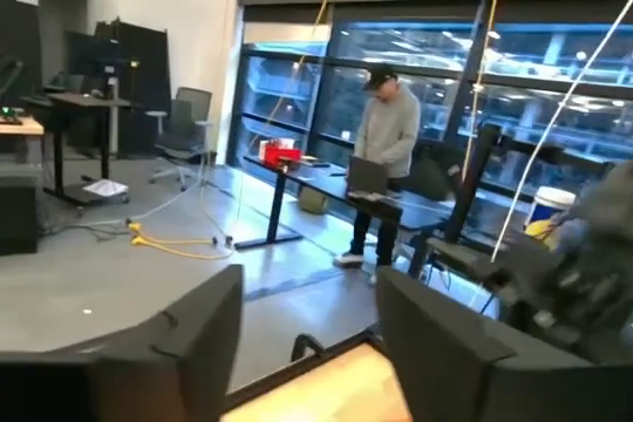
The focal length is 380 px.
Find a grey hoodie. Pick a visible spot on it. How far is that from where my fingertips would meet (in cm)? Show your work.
Where the fingertips would meet: at (308, 281), depth ≈ 11.0 cm
Grey hoodie: at (390, 123), depth ≈ 270.0 cm
Ahead = object depth - fingertip depth = 270.0 - 11.0 = 259.0 cm
Right of the fingertips ≈ 83.0 cm
Down from the fingertips ≈ -66.9 cm
Straight-line distance = √(ahead² + right² + down²) = √(259.0² + 83.0² + (-66.9)²) = 280.1 cm
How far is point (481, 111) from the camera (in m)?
3.373
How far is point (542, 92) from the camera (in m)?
3.047
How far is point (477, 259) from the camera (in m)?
1.174
